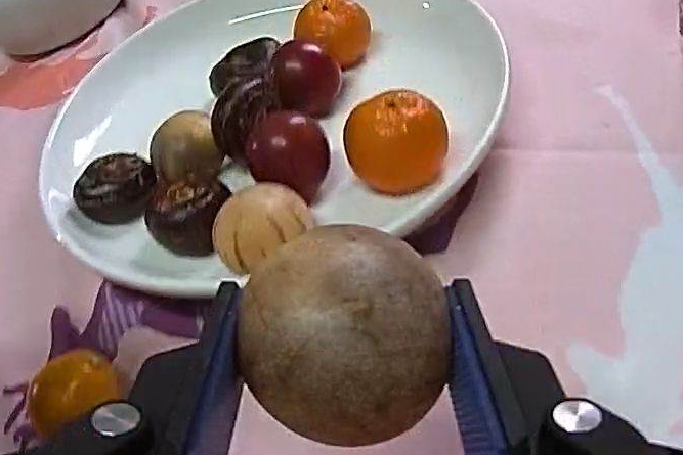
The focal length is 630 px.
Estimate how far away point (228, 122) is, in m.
0.30
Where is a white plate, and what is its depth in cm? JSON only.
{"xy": [460, 44], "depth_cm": 33.9}
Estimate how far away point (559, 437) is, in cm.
7.1
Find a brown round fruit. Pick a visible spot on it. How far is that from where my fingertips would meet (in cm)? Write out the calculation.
Where the fingertips would meet: at (355, 313), depth: about 12.9 cm
Brown round fruit: at (344, 333), depth: about 10.0 cm
Forward = object depth - fingertip depth = 10.0 - 12.9 = -2.9 cm
Right of the fingertips: about -0.2 cm
Down from the fingertips: about -0.5 cm
Straight-line distance = sqrt(forward^2 + right^2 + down^2) = sqrt((-2.9)^2 + (-0.2)^2 + (-0.5)^2) = 2.9 cm
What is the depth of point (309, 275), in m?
0.11
